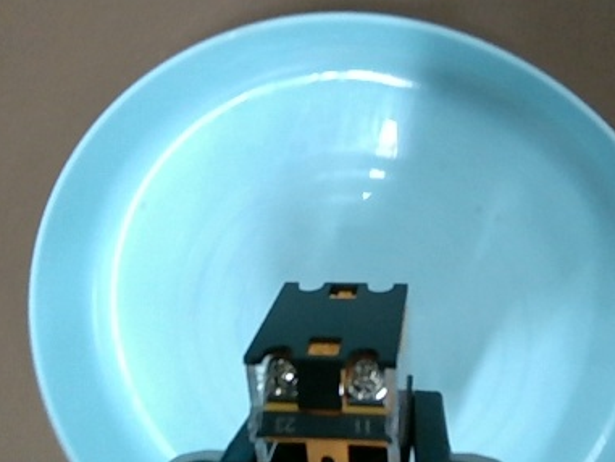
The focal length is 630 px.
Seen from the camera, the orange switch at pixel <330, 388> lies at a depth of 4.5 inches.
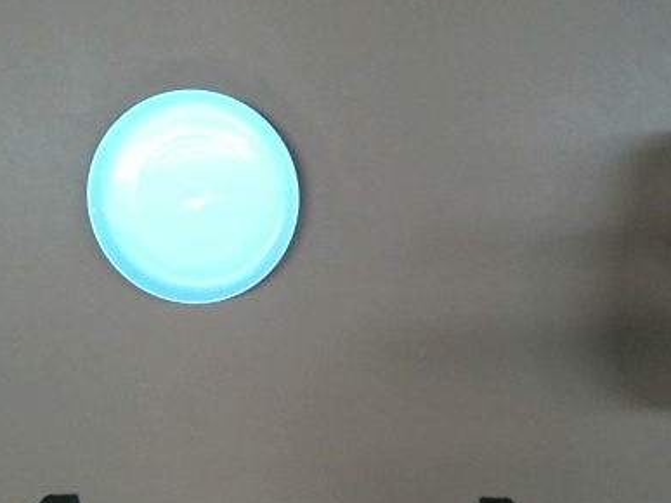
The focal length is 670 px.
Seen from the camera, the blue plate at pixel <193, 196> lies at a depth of 23.4 inches.
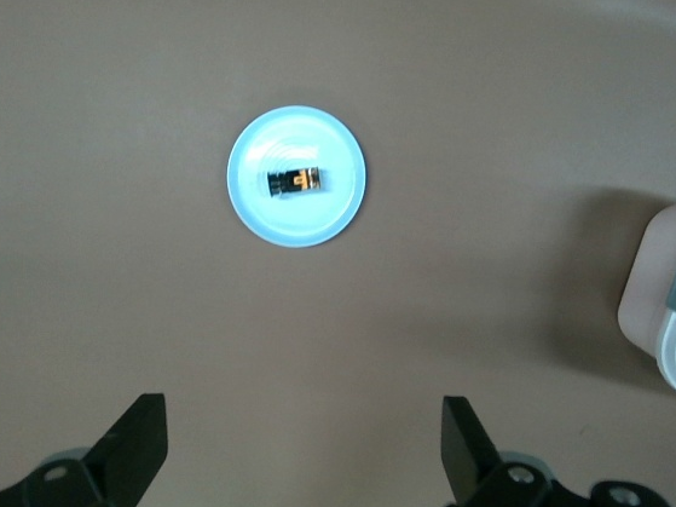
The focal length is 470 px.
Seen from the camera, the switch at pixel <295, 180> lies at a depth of 23.6 inches.
